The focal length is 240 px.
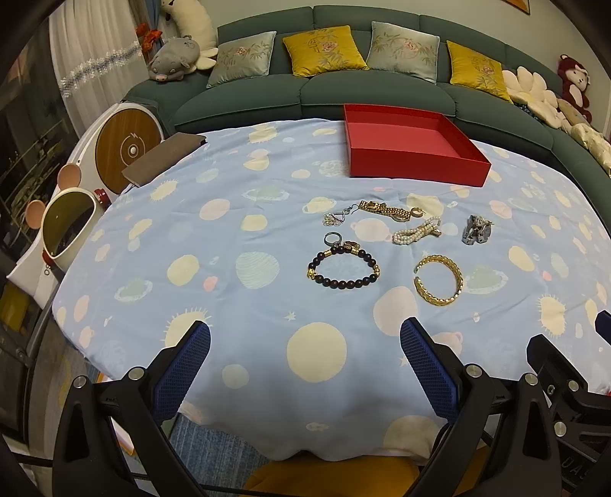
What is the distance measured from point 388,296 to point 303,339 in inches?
3.56

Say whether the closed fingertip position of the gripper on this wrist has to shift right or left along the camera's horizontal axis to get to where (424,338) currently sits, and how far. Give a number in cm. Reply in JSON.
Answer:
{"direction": "right", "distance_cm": 5.1}

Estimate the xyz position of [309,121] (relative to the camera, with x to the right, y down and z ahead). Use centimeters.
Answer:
(0.6, -31.4, 48.6)

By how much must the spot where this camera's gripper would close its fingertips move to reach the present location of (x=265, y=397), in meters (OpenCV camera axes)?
(-0.034, 0.081, 0.039)

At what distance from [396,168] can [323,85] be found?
836 millimetres

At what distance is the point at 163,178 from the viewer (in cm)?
41.4

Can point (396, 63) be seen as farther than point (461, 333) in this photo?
Yes

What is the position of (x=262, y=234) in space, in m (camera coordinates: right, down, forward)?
(-0.054, -0.027, 0.284)

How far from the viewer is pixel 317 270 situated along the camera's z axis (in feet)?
0.805

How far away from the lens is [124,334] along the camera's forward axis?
212 millimetres

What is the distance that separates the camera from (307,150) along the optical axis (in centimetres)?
40.7

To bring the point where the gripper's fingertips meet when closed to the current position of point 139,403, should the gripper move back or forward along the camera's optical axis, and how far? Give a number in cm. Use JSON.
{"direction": "back", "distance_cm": 8.3}

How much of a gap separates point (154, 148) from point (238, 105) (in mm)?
594

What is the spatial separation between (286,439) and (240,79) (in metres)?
1.547

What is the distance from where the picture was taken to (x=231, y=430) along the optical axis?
15.3 cm

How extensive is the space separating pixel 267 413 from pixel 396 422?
0.344 ft

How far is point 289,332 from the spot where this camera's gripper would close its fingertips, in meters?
0.083

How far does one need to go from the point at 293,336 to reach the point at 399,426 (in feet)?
0.402

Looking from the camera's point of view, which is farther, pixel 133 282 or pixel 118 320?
pixel 133 282

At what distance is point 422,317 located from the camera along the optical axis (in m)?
0.200

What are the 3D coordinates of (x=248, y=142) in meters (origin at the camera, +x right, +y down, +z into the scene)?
(-0.126, -0.245, 0.455)

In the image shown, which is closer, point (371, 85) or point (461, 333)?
point (461, 333)

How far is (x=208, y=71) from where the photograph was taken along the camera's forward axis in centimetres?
109.4

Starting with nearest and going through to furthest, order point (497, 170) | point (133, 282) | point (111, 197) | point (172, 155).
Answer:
point (133, 282)
point (497, 170)
point (172, 155)
point (111, 197)

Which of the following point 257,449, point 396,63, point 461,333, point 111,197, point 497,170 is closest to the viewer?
point 257,449

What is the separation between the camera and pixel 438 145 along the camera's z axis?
0.401m

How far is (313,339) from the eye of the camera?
0.199 m
